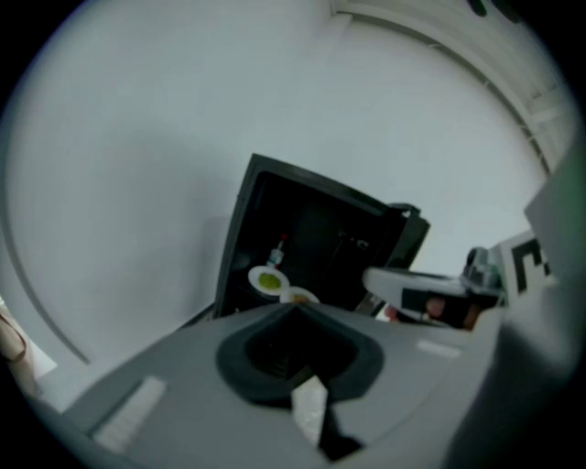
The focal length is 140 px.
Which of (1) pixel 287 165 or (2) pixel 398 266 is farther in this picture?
(1) pixel 287 165

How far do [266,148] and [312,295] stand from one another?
2.487ft

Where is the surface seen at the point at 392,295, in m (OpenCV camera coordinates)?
(0.097, 0.061, 0.113)

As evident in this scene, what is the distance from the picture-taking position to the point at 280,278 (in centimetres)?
52.0

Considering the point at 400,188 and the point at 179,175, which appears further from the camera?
the point at 400,188

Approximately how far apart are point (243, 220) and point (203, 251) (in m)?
0.48

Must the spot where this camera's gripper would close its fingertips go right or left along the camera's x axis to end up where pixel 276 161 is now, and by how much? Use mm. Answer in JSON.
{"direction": "left", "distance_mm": 46}

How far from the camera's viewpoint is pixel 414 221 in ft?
0.66

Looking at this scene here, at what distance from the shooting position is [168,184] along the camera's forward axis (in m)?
0.35

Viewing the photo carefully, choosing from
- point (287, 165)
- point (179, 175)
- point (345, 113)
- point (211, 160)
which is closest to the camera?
point (287, 165)

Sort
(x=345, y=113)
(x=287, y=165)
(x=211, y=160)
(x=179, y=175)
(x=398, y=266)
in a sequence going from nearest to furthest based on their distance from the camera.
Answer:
(x=398, y=266) < (x=287, y=165) < (x=179, y=175) < (x=211, y=160) < (x=345, y=113)

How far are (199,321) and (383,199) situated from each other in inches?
54.01

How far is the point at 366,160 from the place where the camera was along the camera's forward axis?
1.936 feet

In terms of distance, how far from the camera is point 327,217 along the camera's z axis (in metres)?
0.58

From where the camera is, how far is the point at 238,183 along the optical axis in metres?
0.68

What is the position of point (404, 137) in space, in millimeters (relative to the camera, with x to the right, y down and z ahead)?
(575, -505, 519)

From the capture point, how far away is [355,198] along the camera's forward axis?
26.1cm

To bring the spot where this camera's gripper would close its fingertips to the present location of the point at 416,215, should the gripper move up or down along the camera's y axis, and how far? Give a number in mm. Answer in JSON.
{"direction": "up", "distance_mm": 87}

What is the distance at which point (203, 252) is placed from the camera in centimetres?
63.9

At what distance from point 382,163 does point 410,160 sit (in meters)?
0.17

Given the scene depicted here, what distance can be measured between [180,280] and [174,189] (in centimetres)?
44.2

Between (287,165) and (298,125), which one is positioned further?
(298,125)

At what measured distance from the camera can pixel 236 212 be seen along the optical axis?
0.32 metres

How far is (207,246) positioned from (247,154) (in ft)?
1.73

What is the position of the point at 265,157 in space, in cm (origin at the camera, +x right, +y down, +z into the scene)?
(-6.7, -17.6, 28.7)

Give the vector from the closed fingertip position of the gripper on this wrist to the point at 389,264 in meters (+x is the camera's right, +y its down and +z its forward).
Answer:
(0.172, 0.004, 0.118)

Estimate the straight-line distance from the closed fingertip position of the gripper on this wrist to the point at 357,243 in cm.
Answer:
25.5
